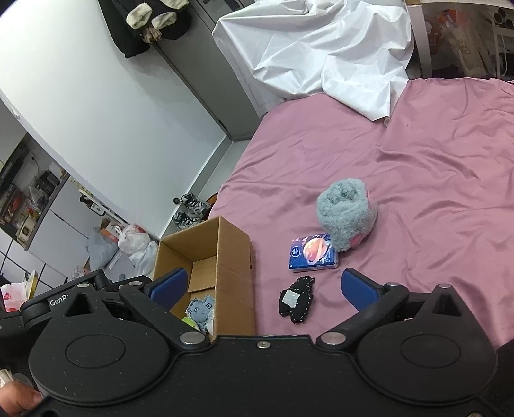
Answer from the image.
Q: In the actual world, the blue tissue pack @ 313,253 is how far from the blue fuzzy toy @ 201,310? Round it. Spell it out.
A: Twenty centimetres
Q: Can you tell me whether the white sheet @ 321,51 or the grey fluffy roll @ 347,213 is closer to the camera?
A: The grey fluffy roll
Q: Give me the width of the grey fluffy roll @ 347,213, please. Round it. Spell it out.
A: Seven centimetres
